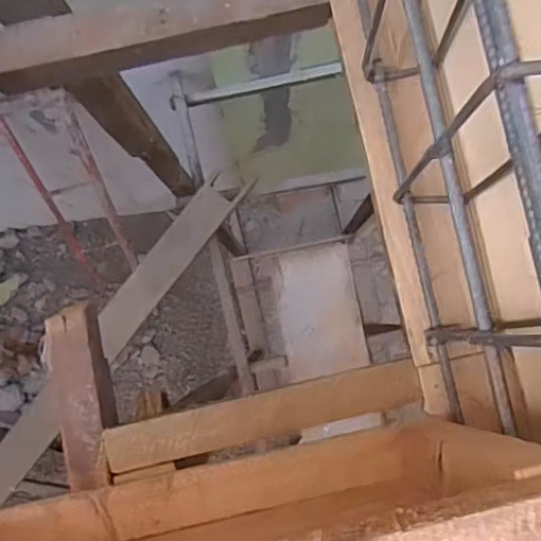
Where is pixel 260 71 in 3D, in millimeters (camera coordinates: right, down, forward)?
(-29, -567, 1734)

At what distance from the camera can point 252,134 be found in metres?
2.27

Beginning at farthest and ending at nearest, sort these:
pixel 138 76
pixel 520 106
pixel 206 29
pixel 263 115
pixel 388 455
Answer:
pixel 263 115
pixel 138 76
pixel 206 29
pixel 388 455
pixel 520 106

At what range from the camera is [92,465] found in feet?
2.17

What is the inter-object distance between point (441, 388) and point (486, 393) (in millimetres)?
46

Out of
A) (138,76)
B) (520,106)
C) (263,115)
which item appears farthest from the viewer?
(263,115)

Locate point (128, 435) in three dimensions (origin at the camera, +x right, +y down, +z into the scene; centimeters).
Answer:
(-16.0, 18.6, 66.1)

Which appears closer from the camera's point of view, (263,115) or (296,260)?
(296,260)

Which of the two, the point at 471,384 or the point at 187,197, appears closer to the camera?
the point at 471,384

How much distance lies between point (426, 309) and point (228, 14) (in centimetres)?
40.5

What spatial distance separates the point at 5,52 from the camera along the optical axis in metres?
0.70

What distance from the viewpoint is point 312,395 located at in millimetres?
665

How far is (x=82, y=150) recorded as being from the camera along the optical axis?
1932 millimetres

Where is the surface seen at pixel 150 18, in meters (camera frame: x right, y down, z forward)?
(-0.139, -0.290, 0.704)

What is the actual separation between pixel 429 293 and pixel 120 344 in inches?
43.67

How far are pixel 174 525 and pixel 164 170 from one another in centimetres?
107.2

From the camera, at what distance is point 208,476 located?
2.031ft

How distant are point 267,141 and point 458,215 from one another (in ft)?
6.08

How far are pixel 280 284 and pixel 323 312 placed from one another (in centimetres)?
15.0

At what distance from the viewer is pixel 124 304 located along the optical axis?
1.61 meters

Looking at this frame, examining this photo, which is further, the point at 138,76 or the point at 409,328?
the point at 138,76

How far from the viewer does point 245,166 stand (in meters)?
2.38

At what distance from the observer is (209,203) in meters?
1.70
